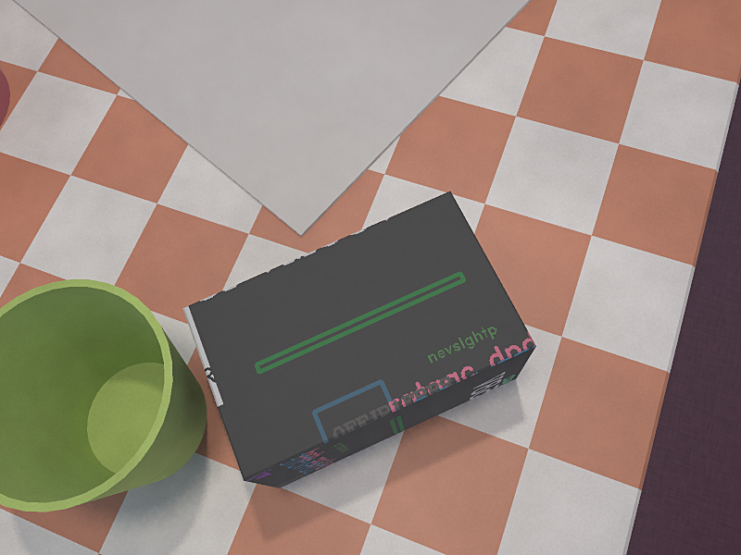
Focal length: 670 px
Q: Work out how much farther the cup near 90,397 lies from the camera than the box near 357,342 does. Measure in millimetres.
A: 60 millimetres
Q: Report the depth value at pixel 49,286. Measure in millimetres.
A: 256 millimetres
Q: Which object has the greater depth, pixel 99,311 or pixel 580,212?
A: pixel 580,212
